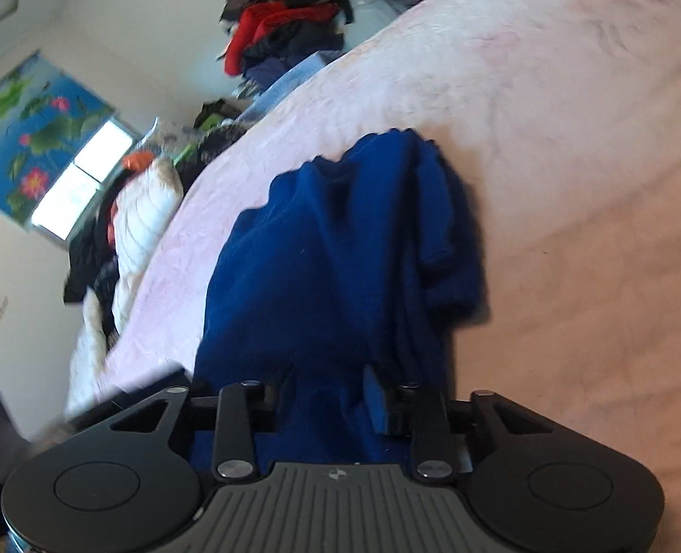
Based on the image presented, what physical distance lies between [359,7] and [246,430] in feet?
6.14

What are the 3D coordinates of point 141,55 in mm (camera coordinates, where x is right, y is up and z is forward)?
(-1672, 1902, 2051)

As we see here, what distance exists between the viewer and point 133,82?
2.17 metres

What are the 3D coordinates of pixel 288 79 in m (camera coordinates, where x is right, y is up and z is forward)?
(-0.147, 0.571, 0.854)

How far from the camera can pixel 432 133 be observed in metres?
0.25

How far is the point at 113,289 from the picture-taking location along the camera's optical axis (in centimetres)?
97.5

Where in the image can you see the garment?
[332, 241]

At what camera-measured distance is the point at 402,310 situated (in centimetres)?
15.8

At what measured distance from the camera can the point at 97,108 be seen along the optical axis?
193.0 cm

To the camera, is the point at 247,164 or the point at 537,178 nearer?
the point at 537,178

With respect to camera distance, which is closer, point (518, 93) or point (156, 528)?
point (156, 528)

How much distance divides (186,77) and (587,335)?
3058mm

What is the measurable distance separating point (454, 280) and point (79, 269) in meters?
1.37

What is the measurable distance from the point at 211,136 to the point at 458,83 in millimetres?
771

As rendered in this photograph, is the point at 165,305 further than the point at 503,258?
Yes

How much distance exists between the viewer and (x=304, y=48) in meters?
1.35

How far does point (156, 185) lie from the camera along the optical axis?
804mm

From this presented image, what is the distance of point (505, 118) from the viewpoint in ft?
0.67
